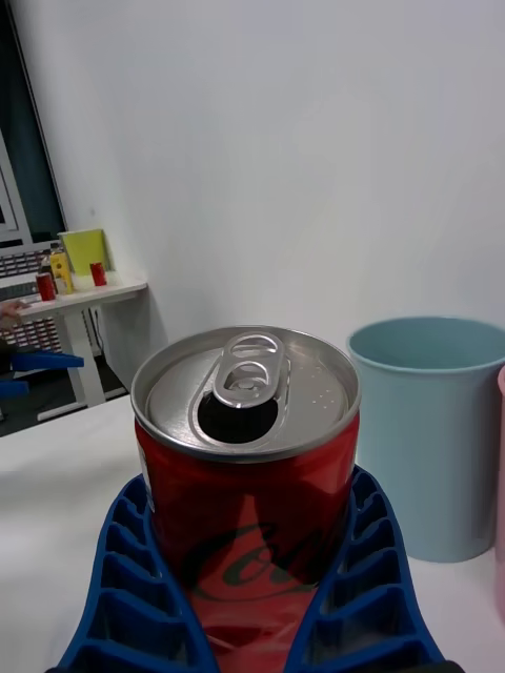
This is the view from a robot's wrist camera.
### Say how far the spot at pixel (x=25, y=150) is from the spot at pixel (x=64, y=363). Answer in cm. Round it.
344

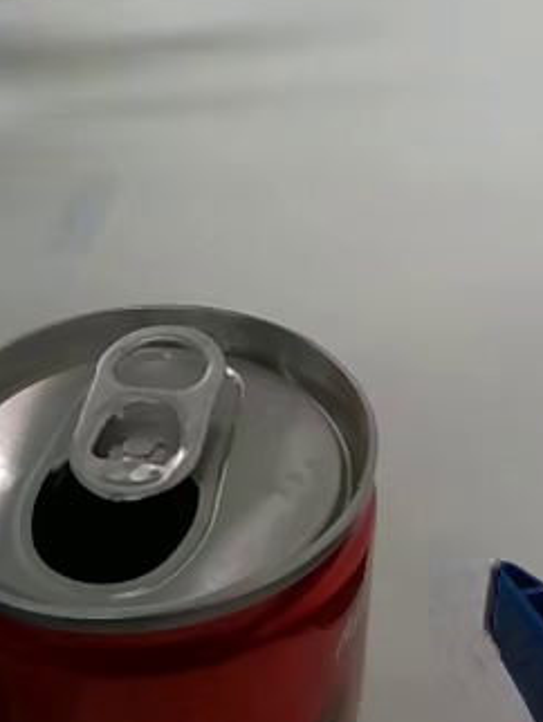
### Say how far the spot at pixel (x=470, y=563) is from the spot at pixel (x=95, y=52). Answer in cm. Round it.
50

